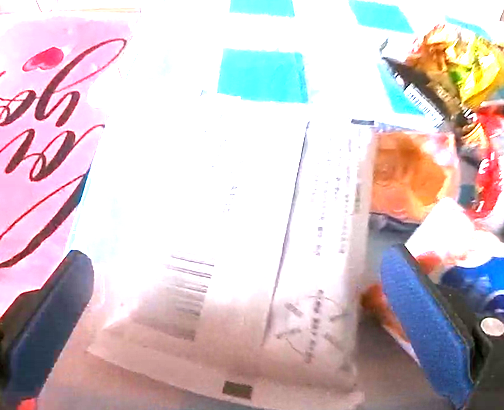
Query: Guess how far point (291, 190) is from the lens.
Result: 5.5 inches
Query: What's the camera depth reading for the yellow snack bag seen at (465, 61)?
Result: 8.1 inches
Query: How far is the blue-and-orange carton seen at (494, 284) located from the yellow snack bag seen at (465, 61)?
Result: 7.0 inches
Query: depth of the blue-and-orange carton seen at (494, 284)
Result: 3.9 inches
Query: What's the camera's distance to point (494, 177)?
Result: 6.3 inches
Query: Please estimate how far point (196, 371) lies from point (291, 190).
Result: 3.0 inches
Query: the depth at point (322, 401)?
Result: 4.3 inches
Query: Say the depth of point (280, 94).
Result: 8.3 inches
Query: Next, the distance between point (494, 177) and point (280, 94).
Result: 5.3 inches
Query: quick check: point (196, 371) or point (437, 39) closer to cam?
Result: Point (196, 371)
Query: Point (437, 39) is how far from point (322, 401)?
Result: 9.1 inches
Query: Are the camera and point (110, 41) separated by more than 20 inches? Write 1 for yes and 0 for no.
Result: 0
